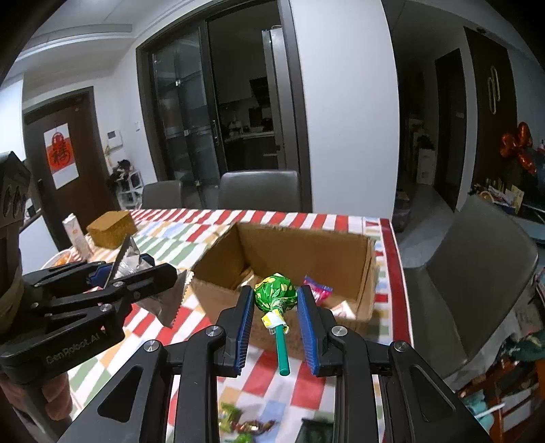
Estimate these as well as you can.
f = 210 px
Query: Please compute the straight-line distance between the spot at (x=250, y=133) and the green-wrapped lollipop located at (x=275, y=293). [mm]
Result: 3775
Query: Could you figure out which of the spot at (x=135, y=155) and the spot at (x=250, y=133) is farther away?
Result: spot at (x=250, y=133)
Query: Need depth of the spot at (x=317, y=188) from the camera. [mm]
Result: 1420
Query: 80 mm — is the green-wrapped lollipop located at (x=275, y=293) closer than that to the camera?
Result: No
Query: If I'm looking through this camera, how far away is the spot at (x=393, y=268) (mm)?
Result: 420
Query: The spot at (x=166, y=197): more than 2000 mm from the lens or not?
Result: No
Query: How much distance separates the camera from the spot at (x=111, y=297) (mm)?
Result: 80
